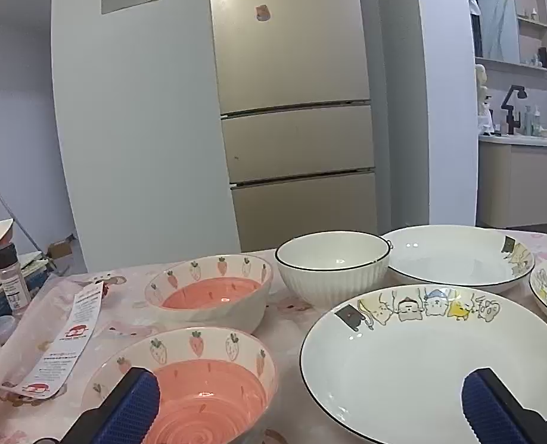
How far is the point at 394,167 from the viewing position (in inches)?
69.21

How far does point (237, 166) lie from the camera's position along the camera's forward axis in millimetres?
1265

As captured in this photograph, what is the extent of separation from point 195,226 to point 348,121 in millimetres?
993

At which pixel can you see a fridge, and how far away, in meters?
(294,101), 1.212 meters

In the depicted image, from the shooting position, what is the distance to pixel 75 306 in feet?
1.405

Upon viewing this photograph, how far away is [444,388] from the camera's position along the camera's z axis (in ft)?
0.734

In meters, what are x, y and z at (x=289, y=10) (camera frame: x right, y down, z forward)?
(0.036, -0.741, 1.124)

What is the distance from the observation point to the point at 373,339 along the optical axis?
0.295 metres

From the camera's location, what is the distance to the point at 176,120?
5.641ft

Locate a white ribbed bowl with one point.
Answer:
(332, 265)

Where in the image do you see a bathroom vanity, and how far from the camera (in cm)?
(532, 184), 138.4 cm

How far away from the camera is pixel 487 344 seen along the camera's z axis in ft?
0.848

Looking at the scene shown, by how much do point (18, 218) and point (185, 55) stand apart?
7.496 feet

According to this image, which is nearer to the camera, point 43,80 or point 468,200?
point 468,200

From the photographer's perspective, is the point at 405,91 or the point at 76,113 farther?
the point at 76,113

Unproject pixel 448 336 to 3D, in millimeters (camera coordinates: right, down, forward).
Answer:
(152, 98, 281)

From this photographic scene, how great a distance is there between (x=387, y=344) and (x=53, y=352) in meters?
0.353

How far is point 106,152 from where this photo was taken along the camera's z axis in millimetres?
1733

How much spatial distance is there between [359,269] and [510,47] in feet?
6.813

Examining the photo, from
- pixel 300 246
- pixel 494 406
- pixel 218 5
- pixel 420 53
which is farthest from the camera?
pixel 420 53

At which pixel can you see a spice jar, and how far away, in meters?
(11, 274), 0.414 meters
